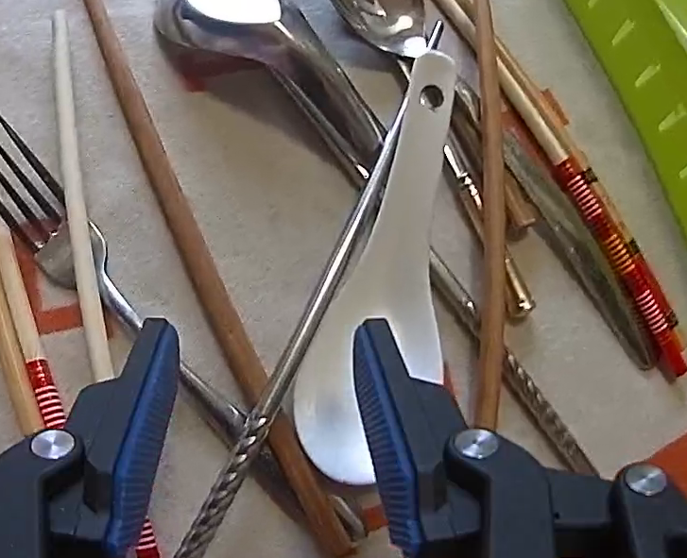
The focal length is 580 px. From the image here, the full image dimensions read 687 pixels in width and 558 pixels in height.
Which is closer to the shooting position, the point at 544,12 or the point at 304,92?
the point at 304,92

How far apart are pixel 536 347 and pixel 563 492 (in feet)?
0.34

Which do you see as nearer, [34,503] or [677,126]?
[34,503]

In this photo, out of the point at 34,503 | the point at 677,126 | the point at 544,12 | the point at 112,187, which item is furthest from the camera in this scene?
the point at 544,12

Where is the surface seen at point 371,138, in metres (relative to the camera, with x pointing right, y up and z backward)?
(0.009, 0.043, -0.175)

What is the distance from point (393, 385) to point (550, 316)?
10.3cm

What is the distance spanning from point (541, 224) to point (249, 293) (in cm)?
10.2

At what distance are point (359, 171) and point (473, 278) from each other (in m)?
0.05

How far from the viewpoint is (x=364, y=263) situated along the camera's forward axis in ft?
0.55

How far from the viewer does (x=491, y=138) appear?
0.18 metres

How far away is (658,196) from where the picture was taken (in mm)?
209

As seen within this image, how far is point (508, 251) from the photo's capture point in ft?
0.60

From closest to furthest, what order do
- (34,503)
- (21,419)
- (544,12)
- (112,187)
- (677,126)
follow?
(34,503) < (21,419) < (112,187) < (677,126) < (544,12)

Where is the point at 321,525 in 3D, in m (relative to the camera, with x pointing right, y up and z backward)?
(-0.004, -0.068, -0.150)

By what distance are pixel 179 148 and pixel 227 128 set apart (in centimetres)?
1.7

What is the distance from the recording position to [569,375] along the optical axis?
181mm

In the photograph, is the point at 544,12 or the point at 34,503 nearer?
the point at 34,503

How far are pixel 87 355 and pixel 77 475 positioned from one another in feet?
0.27

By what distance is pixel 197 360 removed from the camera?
0.521ft

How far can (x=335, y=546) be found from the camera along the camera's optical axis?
0.495 feet

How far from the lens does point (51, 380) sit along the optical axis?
0.479 feet

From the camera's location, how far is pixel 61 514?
71mm

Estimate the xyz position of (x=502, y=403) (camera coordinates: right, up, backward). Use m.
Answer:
(0.049, -0.040, -0.174)
